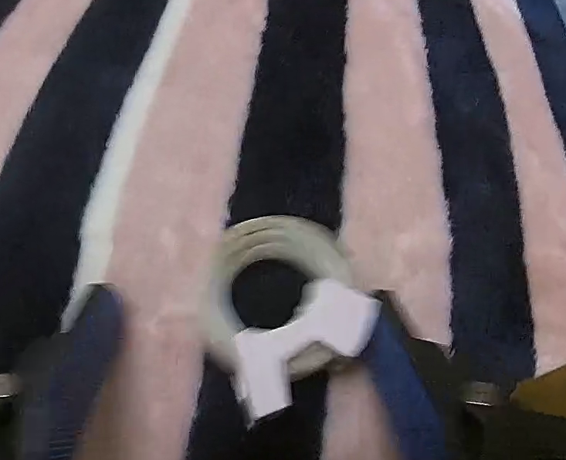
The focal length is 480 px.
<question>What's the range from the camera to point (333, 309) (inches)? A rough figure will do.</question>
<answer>5 inches</answer>
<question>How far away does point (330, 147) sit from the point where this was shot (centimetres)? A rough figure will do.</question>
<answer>15 centimetres</answer>
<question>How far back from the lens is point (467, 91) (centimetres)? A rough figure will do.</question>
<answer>17 centimetres</answer>
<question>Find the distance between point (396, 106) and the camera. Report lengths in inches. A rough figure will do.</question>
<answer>6 inches</answer>
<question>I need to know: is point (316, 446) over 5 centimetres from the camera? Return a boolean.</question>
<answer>True</answer>
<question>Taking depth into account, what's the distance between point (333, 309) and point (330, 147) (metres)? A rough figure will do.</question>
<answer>0.06 metres</answer>
